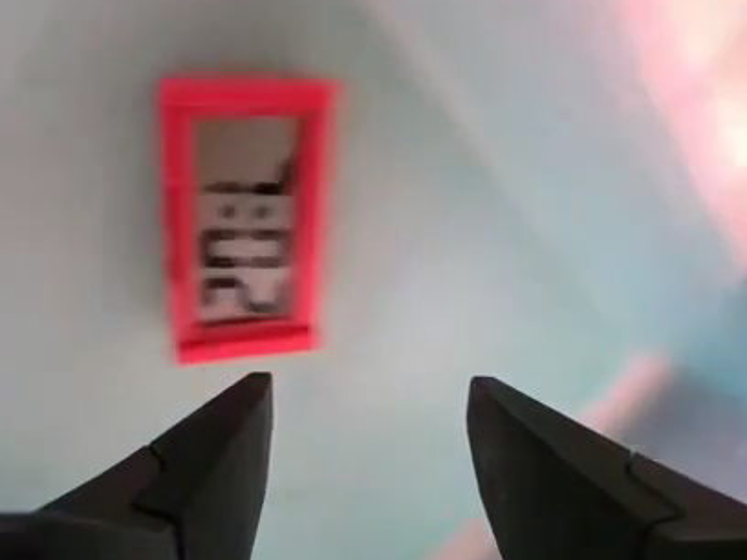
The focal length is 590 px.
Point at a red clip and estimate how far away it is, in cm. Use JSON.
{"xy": [248, 216], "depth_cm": 12.9}
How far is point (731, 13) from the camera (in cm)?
16.3
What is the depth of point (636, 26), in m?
0.155
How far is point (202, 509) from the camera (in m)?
0.065
